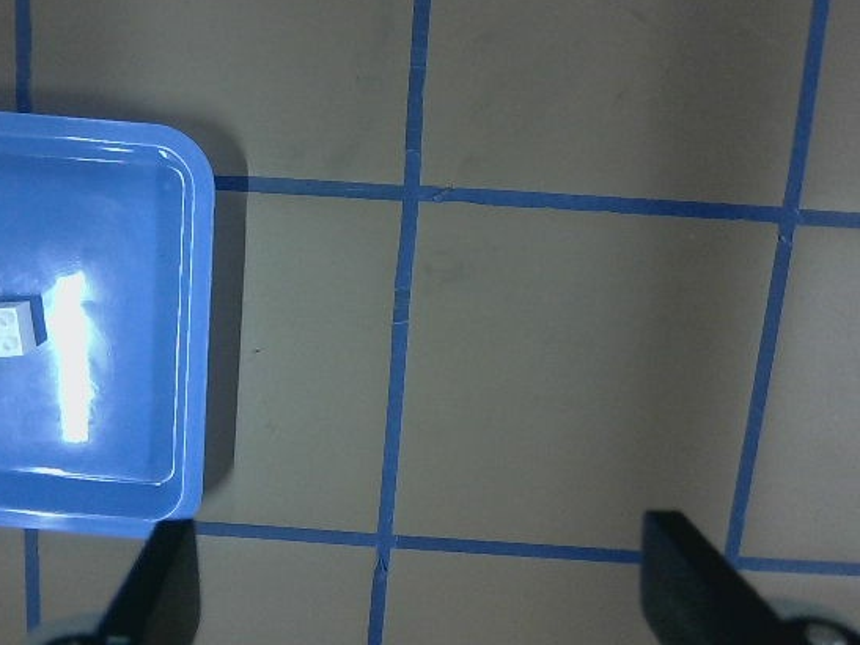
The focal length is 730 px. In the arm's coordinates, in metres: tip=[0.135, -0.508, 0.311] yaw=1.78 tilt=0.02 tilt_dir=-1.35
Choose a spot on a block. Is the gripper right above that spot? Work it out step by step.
Block: at (2, 331)
Going straight down, the gripper lands at: (392, 302)
Offset right in the image ≈ -0.249 m
Offset up in the image ≈ -0.011 m
Image right, in the arm's axes = (cos(yaw), sin(yaw)) = (cos(1.78), sin(1.78)) = (-0.208, 0.978)
Image up, in the arm's axes = (-sin(yaw), cos(yaw)) = (-0.978, -0.208)
Move = offset right × image right + offset up × image up = -0.249 × (-0.208, 0.978) + (-0.011) × (-0.978, -0.208) = (0.063, -0.241) m
New position = tip + move = (0.135, -0.508) + (0.063, -0.241) = (0.198, -0.749) m
Length of the move = √(0.063² + (-0.241)²) = 0.249 m
Lined up (within 0.02 m)? 0.249 ≥ 0.02, so no
